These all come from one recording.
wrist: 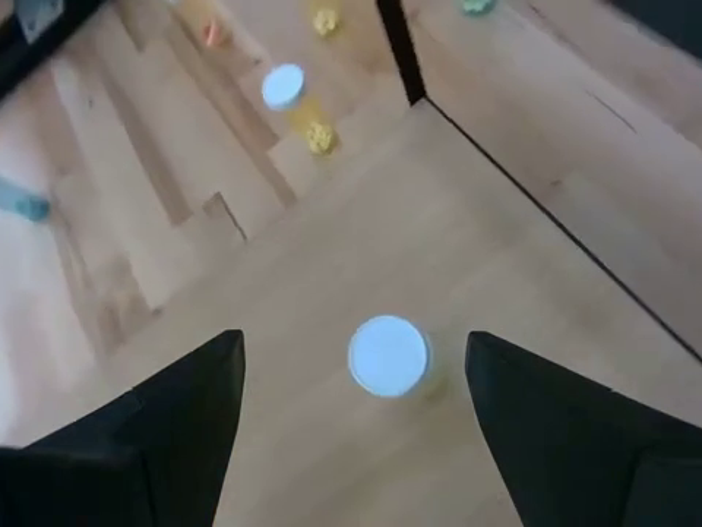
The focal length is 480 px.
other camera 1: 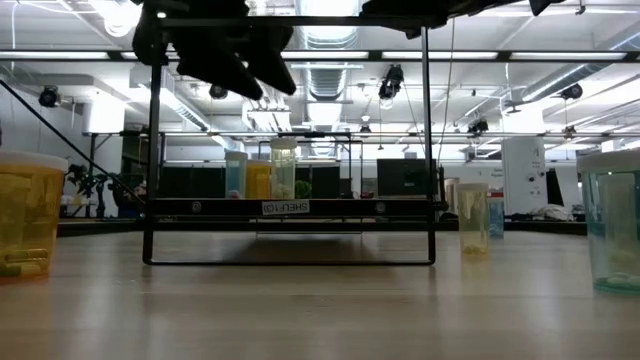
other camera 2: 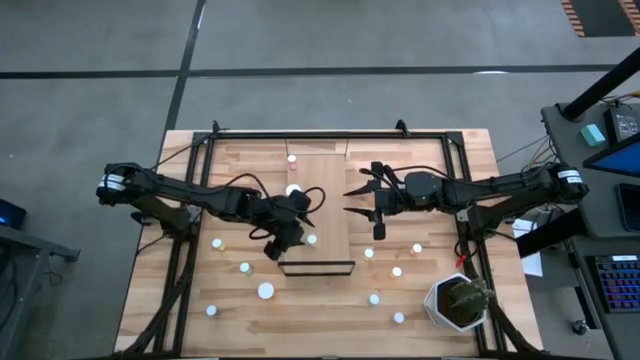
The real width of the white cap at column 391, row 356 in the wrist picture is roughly 2.7cm.
